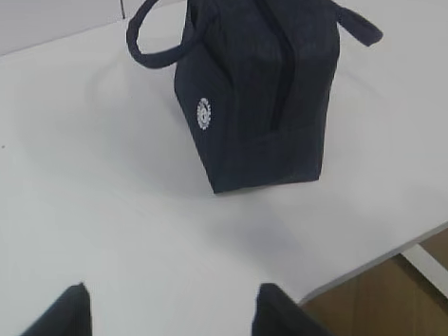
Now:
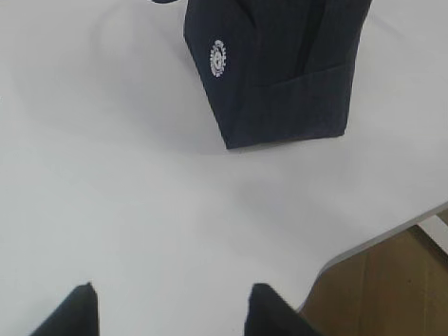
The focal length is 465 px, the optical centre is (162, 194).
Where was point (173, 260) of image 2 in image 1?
[168, 296]
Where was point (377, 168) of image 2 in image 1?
[349, 208]
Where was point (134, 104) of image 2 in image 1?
[130, 154]
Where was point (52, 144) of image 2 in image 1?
[56, 192]
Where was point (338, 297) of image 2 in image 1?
[329, 328]
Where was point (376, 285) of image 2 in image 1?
[365, 315]
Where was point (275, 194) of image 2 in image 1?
[259, 233]
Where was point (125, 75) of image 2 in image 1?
[121, 127]
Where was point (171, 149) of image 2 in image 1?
[164, 194]
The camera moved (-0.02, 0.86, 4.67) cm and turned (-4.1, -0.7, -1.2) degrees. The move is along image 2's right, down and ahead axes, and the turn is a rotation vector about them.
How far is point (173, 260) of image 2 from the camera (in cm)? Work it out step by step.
Match in image 1: (168, 296)
Lens distortion: small
Without the rotation = (168, 296) rotated by (4.1, 0.7, 1.2) degrees = (172, 262)
Parallax in y = 262 - 260 = 2 px, too small to triangulate
Depth: about 39.2 cm
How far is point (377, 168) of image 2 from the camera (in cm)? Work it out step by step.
Match in image 1: (349, 208)
Lens distortion: small
Without the rotation = (349, 208) rotated by (4.1, 0.7, 1.2) degrees = (356, 179)
Parallax in x = 356 - 377 = -21 px
Pixels from centre = 356 - 162 = 194 px
Depth = (focal length * move right - pixels from centre * move ahead) / parallax = (465 * (-0.02) - 194 * 4.67) / (-21) = (-9.3 - 905.98) / (-21) = -915.28 / (-21) = 43.6 cm
